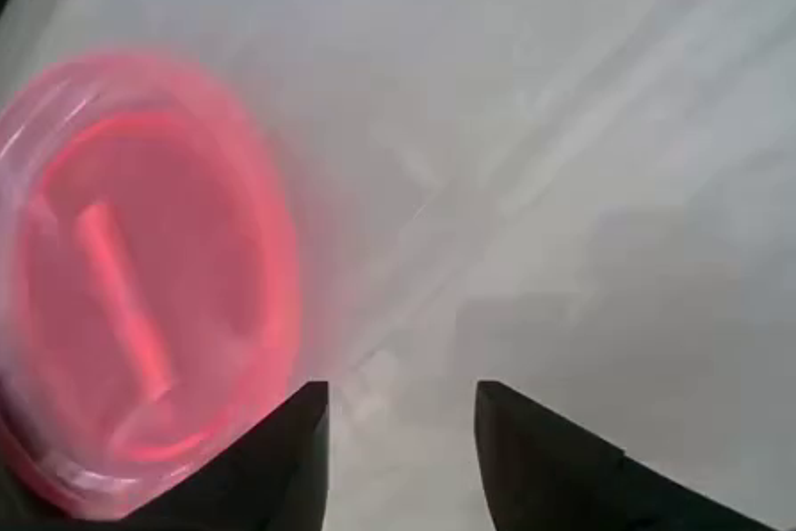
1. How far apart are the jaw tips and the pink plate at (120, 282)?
13.4 cm
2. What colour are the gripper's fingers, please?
Black
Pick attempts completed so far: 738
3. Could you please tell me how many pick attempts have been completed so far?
738 pick attempts
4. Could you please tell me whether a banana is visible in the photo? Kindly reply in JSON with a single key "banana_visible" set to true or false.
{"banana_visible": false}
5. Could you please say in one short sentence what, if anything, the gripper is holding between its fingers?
The gripper is holding nothing between its fingers.
